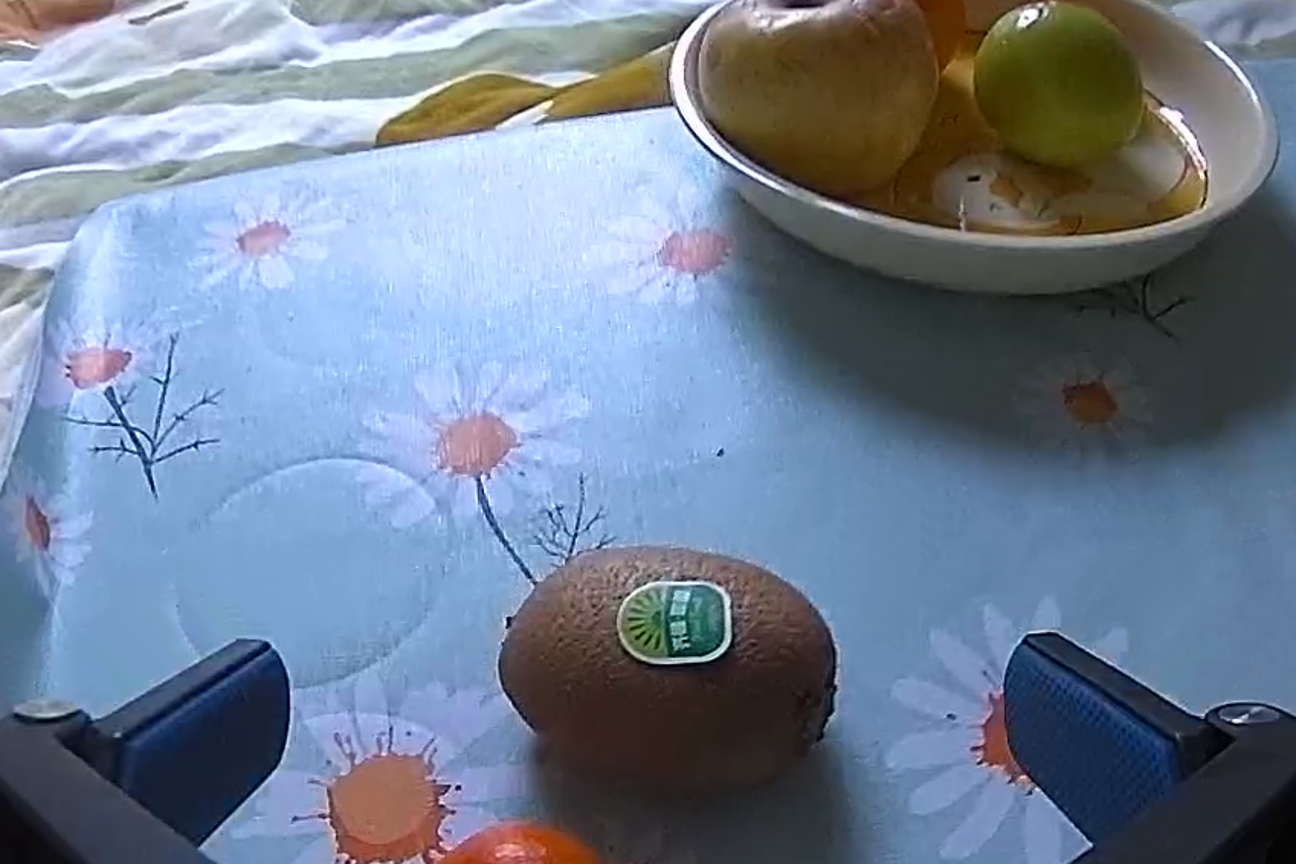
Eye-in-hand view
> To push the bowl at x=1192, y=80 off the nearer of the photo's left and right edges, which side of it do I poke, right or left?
Left
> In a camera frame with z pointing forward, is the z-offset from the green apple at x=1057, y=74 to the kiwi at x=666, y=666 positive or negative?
Negative
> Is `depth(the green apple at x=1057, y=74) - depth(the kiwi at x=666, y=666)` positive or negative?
Positive
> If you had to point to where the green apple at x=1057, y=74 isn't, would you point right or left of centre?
Left
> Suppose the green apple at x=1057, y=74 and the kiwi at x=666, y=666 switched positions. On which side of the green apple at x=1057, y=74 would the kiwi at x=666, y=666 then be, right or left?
Right
